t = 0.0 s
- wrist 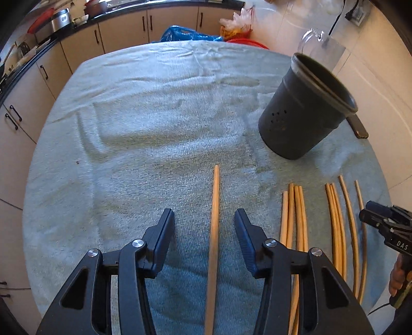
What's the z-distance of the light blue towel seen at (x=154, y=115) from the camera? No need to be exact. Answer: Approx. 174 mm.
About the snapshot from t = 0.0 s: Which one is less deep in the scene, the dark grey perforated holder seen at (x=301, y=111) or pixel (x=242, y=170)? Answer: The dark grey perforated holder seen at (x=301, y=111).
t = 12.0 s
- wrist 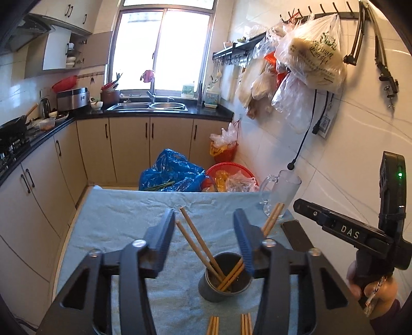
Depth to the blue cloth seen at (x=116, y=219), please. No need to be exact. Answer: Approx. 376 mm.
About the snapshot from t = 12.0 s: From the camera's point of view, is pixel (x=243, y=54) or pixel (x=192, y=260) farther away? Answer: Pixel (x=243, y=54).
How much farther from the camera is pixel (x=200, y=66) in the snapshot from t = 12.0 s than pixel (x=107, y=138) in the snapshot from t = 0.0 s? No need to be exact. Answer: 1407 mm.
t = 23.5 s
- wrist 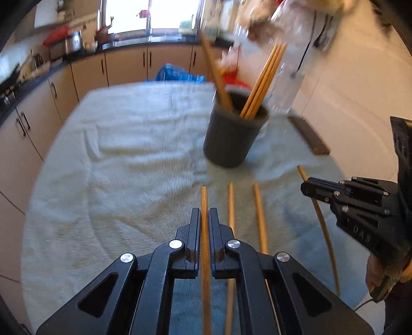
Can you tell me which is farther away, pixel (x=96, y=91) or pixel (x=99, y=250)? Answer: Pixel (x=96, y=91).
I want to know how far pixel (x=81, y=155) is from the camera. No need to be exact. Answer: Approx. 220 mm.
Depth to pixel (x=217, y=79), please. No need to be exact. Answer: Approx. 187 mm.
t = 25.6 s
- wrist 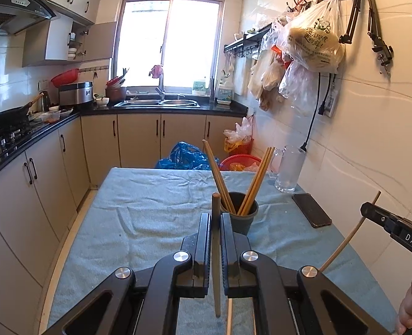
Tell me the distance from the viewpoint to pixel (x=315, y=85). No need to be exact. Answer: Approx. 670 mm.
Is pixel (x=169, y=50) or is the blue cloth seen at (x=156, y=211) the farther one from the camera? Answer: Pixel (x=169, y=50).
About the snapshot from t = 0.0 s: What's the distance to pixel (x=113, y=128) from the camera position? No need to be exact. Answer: Approx. 160 mm.
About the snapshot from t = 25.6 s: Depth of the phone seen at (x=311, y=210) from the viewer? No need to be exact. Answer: Approx. 524 mm.
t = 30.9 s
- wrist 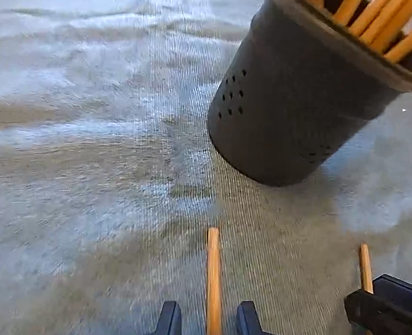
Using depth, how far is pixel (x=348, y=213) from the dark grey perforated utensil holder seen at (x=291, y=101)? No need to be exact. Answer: Approx. 97 mm.
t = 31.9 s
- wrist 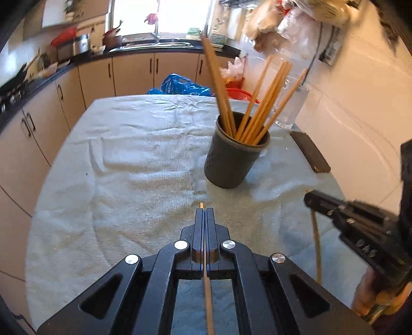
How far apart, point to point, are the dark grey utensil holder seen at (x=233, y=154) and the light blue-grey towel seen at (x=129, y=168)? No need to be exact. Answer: Approx. 178 mm.
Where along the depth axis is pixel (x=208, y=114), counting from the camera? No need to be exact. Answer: Approx. 412 mm.
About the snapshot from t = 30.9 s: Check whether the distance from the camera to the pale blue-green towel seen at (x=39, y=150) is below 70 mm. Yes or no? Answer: No.
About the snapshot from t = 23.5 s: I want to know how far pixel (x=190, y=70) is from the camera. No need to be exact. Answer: Approx. 1164 mm.
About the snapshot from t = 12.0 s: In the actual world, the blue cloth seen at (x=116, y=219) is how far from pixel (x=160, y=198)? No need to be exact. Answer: Approx. 156 mm.
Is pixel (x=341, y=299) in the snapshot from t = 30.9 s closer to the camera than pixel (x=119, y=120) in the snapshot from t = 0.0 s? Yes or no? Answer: Yes.
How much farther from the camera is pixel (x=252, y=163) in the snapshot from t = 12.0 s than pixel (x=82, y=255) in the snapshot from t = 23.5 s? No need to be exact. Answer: 897 mm.
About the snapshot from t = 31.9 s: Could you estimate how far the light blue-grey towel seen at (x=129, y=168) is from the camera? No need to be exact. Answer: Approx. 255 mm.
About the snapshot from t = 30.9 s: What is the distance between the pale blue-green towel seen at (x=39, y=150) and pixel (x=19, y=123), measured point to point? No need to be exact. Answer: Approx. 26 mm.
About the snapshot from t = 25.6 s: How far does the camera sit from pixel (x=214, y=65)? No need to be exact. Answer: Approx. 1845 mm.
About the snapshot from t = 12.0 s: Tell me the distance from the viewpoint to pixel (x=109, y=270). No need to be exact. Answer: Approx. 63 mm.
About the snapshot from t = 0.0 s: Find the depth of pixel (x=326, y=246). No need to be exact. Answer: Approx. 128 mm.
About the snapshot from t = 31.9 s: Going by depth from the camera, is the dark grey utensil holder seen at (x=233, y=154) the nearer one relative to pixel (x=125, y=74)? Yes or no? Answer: Yes.
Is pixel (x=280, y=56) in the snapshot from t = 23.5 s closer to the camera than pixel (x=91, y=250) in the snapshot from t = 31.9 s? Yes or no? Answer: No.
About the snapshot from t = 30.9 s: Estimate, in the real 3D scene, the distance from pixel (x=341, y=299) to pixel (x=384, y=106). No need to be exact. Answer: Approx. 104 mm.
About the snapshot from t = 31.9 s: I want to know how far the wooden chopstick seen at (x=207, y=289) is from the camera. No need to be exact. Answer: Approx. 156 mm.
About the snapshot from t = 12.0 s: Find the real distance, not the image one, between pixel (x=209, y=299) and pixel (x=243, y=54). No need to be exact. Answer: Approx. 1477 mm.
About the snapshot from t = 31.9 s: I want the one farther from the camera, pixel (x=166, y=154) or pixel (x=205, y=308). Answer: Pixel (x=166, y=154).
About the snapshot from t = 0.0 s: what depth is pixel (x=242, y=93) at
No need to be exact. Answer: Approx. 212 mm.
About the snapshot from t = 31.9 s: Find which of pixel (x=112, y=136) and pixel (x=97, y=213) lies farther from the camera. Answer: Pixel (x=112, y=136).
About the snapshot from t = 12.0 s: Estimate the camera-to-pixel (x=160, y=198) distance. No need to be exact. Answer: Approx. 482 mm.
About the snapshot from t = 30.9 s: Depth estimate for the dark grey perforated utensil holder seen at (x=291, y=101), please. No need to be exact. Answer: Approx. 122 mm.
